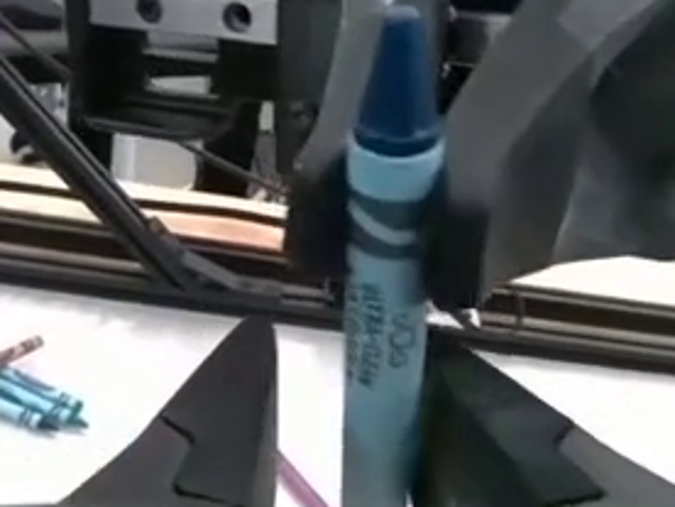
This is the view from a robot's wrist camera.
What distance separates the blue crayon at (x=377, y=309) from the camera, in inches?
Maybe 3.6in.

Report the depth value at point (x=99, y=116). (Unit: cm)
18.8cm.

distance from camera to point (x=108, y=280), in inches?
22.3in, roughly.

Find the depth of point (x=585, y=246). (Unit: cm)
Estimated at 14.5cm.

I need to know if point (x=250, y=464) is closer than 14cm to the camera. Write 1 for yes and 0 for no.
1

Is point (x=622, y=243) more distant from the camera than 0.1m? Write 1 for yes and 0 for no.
1

